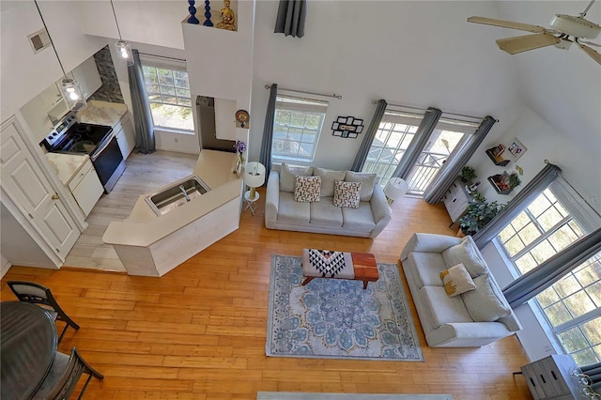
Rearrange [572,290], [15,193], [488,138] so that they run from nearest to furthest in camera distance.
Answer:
1. [15,193]
2. [572,290]
3. [488,138]

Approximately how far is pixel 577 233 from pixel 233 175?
5.29 metres

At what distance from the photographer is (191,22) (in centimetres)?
352

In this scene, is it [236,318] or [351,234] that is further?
[351,234]

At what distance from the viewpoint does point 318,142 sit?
5723 millimetres

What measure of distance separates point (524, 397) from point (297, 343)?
3.22 m

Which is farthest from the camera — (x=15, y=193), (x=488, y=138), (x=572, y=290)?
(x=488, y=138)

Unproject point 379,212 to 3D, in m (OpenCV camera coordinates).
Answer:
(1.45, 0.23, 5.37)

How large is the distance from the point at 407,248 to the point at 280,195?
244 centimetres

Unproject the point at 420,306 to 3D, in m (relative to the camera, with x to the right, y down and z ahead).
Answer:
(1.86, 1.66, 4.57)

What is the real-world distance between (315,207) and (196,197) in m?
2.09

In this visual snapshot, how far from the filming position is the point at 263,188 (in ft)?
20.3

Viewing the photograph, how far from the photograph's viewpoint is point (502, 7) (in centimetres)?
403

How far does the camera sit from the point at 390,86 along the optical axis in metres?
5.00

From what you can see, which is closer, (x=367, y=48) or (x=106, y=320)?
(x=106, y=320)

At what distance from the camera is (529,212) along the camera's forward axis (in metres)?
4.98

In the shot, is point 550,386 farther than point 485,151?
No

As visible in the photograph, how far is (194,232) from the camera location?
437 cm

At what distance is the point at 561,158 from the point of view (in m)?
4.56

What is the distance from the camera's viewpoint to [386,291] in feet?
16.0

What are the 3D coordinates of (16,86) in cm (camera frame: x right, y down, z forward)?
(-312, -124, 323)

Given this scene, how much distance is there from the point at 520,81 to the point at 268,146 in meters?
4.42

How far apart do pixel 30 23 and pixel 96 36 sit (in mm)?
1300
